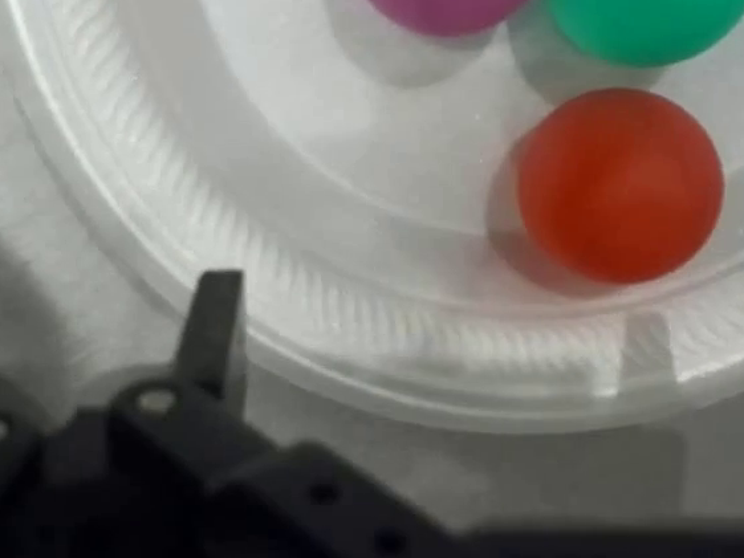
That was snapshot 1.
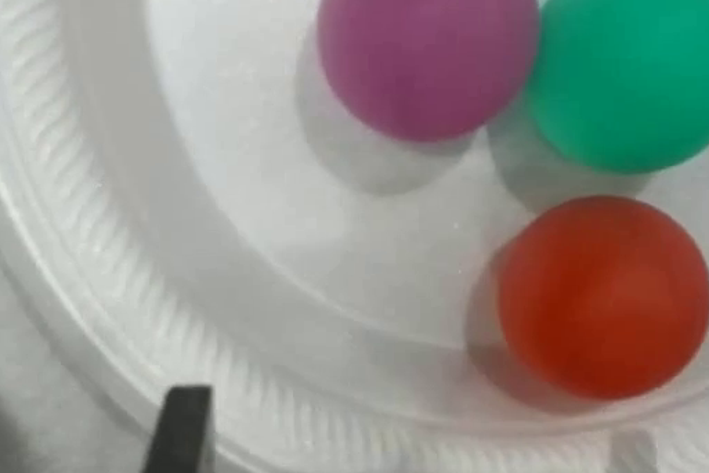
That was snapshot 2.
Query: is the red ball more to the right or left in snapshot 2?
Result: right
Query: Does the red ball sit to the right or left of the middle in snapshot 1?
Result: right
